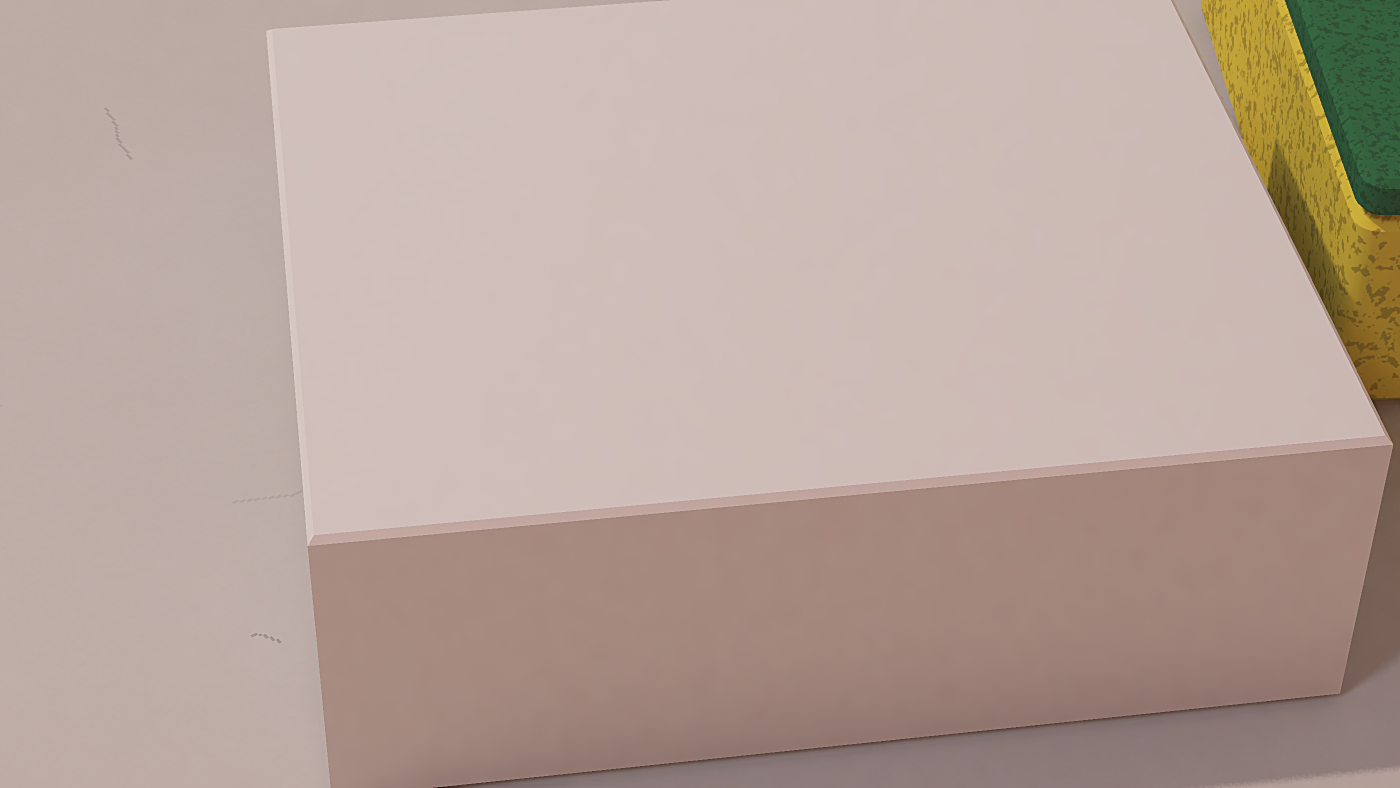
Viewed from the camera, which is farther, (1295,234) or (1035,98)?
(1295,234)

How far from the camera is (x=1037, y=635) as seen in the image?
36.4cm

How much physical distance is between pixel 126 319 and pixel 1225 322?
0.16 metres

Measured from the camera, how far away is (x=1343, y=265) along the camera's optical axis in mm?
410

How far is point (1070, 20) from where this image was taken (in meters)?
0.42

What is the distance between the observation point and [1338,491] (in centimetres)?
35.6

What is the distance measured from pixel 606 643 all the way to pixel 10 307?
0.13 meters

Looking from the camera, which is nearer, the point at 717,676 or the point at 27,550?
the point at 717,676

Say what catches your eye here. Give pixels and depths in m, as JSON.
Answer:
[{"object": "box", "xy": [798, 383], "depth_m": 0.358}]

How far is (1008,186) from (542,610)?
87 millimetres

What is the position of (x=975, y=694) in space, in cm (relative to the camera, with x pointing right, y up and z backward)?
(3.3, -3.6, -36.9)

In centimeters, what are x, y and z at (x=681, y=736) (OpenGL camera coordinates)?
(-0.2, -4.1, -36.6)

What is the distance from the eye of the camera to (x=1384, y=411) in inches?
16.62

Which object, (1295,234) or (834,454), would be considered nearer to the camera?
(834,454)

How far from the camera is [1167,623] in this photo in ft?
1.20

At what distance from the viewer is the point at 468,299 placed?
0.37 m

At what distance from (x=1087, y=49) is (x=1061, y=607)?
0.09m

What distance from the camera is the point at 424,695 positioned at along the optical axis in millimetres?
355
